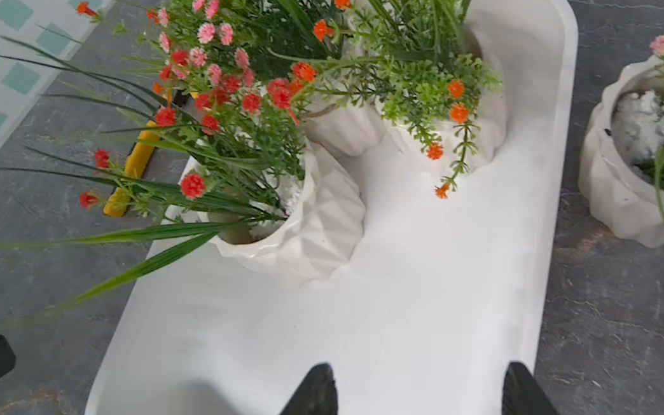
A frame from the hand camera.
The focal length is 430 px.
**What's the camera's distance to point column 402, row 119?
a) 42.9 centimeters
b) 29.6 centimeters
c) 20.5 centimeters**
c

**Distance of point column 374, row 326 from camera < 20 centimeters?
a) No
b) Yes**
a

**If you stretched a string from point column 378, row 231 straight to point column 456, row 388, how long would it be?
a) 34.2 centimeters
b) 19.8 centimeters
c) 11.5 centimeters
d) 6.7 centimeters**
c

